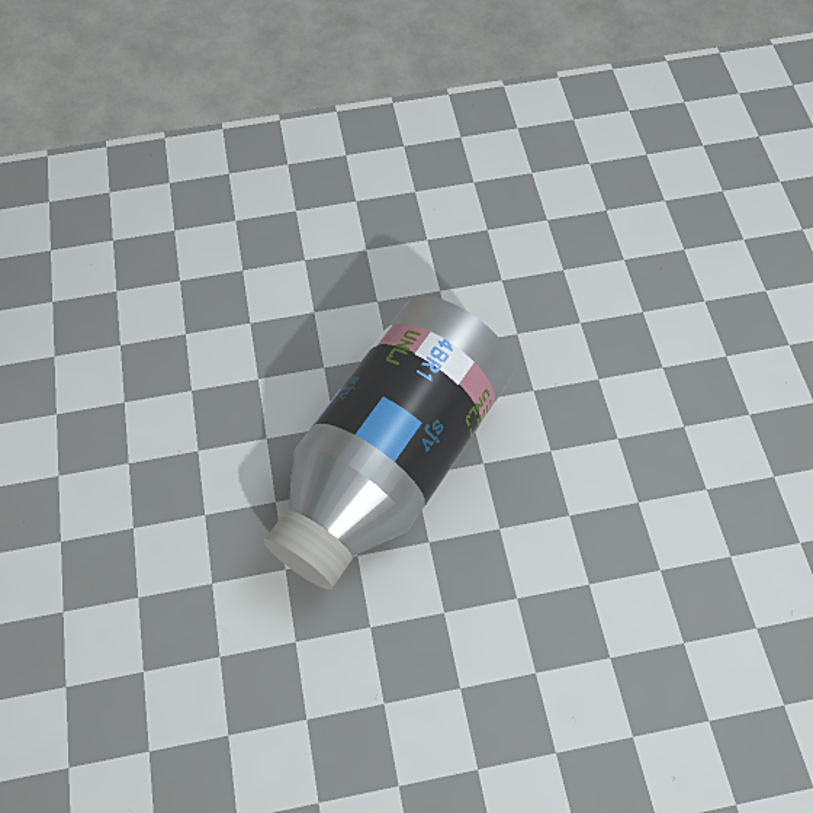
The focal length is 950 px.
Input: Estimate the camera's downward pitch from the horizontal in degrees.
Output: 64 degrees
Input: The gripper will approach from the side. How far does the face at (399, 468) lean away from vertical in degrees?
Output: 53 degrees
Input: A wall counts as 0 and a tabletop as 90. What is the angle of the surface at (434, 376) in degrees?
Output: 73 degrees
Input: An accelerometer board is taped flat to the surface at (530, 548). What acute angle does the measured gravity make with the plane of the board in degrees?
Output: 90 degrees
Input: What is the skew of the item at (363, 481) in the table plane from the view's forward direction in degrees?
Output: 34 degrees
